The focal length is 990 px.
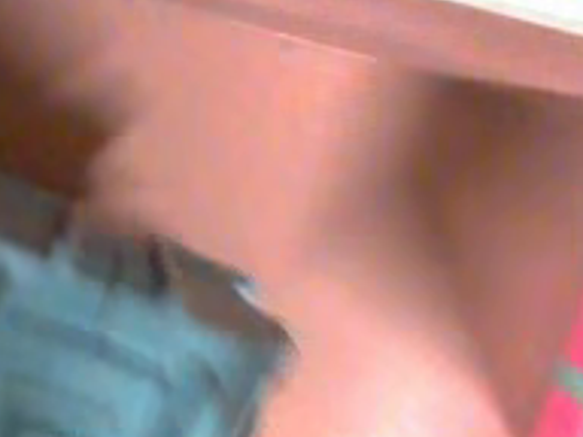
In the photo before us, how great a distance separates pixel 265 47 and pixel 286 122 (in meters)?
0.013

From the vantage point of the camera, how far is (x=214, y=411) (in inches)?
4.16

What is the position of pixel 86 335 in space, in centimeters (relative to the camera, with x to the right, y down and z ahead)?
(-2.1, 1.2, 10.0)

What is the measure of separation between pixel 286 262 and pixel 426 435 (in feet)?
0.134

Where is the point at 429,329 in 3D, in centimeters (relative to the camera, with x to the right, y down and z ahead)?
(2.3, 1.9, 17.9)

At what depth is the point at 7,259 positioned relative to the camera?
0.311 ft

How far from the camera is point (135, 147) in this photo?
16.5 centimetres

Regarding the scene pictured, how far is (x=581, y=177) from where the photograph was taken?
0.586ft

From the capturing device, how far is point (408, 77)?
171 mm

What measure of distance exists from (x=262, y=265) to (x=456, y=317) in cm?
3.5

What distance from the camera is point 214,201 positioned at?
168 millimetres

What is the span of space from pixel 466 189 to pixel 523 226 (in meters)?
0.012

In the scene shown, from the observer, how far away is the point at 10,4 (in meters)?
0.158

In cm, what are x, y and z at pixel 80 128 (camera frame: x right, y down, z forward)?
(-3.5, -1.5, 16.3)

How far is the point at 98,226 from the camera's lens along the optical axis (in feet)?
0.541

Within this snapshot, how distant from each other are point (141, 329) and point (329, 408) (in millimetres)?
82

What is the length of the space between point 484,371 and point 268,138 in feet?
0.185

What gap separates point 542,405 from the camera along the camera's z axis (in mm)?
184
